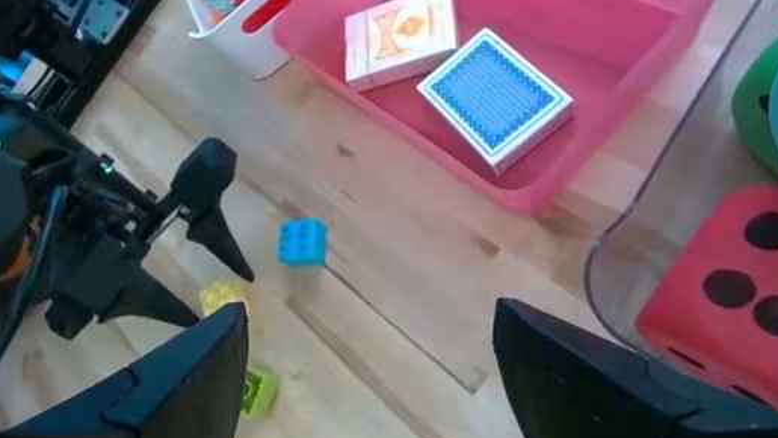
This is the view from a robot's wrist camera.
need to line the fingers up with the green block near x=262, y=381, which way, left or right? left
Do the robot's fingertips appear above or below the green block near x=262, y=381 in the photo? above
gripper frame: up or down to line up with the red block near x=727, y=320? down
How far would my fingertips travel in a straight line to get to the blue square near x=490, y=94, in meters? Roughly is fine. 0.28 meters
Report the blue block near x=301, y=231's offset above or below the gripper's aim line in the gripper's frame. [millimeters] 70 millimeters down
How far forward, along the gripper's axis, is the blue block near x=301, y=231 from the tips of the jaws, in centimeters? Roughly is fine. 27 centimeters
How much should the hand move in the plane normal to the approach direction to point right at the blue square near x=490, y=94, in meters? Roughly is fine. 0.10 meters to the right; 0.03 meters up
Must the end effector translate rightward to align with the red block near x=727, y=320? yes
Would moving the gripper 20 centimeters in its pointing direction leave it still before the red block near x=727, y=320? no
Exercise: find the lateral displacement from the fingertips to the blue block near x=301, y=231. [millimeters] 37 millimeters to the left
